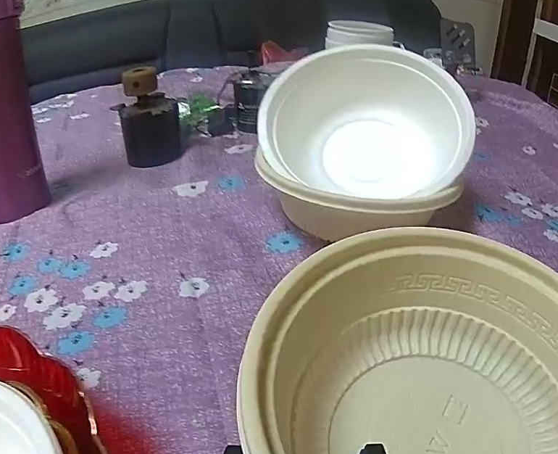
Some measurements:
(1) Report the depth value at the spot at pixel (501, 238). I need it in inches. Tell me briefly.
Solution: The spot at pixel (501, 238) lies at roughly 12.4in from the camera.
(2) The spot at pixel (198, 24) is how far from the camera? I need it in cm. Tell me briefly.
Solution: The spot at pixel (198, 24) is at a depth of 139.9cm.
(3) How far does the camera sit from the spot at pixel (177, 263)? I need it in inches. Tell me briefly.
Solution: Relative to the camera, the spot at pixel (177, 263) sits at a depth of 11.5in.
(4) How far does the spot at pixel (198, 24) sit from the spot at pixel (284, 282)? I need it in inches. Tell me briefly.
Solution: The Euclidean distance from the spot at pixel (284, 282) to the spot at pixel (198, 24) measures 57.8in.
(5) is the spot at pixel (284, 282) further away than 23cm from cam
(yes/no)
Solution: No
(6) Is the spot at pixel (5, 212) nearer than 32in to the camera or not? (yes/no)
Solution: Yes
